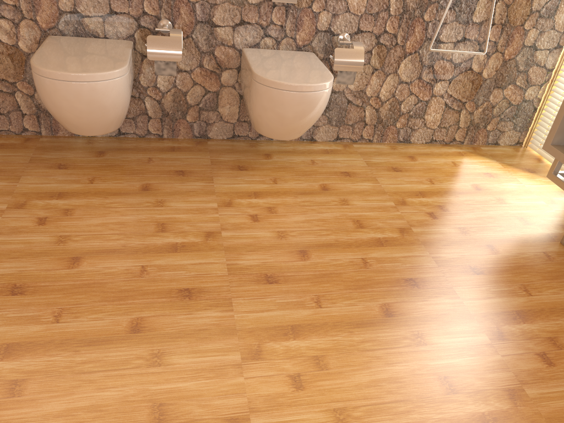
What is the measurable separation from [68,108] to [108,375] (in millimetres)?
1110

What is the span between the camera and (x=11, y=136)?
2.43 metres

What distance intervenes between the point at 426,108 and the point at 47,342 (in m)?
2.25

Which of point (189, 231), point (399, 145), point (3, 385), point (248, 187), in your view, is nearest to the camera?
point (3, 385)

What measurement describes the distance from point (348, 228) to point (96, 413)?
47.9 inches

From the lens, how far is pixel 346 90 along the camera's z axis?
8.63 ft

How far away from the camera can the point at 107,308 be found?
1.55 meters

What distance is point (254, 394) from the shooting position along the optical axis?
4.42 ft

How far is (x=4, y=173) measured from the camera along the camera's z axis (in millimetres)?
2142

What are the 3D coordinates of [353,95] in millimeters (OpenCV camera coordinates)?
(391, -631, 2658)

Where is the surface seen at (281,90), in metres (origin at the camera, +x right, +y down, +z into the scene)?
(0.00, -0.51, 2.04)

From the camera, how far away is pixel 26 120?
239 centimetres

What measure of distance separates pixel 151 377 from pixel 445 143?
2.26m

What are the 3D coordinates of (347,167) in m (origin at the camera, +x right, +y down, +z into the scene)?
(0.35, -0.23, 2.57)

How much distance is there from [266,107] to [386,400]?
1288 mm

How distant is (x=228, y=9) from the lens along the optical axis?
2.29 meters

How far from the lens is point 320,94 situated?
2.10 m

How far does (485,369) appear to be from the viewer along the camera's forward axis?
1.52 m

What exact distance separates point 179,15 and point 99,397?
1.71 metres

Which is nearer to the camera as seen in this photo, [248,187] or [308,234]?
[308,234]

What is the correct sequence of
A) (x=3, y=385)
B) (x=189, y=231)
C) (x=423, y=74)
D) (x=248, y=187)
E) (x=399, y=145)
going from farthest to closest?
(x=399, y=145) → (x=423, y=74) → (x=248, y=187) → (x=189, y=231) → (x=3, y=385)

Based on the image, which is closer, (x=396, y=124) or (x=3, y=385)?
(x=3, y=385)

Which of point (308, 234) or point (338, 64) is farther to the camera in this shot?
point (338, 64)
